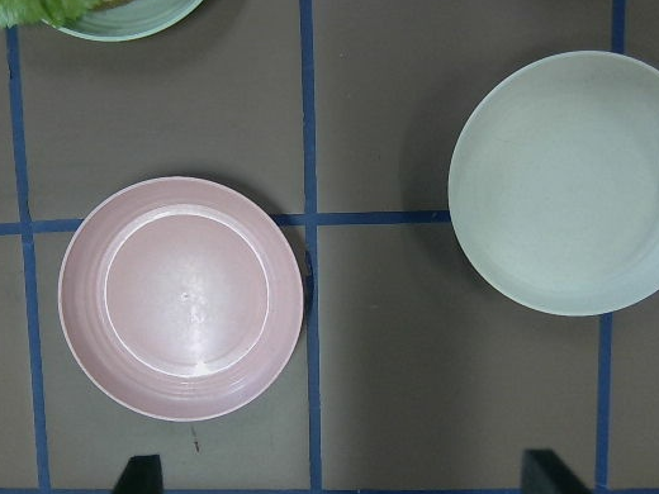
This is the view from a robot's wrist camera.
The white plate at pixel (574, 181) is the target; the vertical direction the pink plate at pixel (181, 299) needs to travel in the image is up.
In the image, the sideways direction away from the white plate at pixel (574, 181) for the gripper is left.
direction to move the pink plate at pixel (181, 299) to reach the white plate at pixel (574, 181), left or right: right
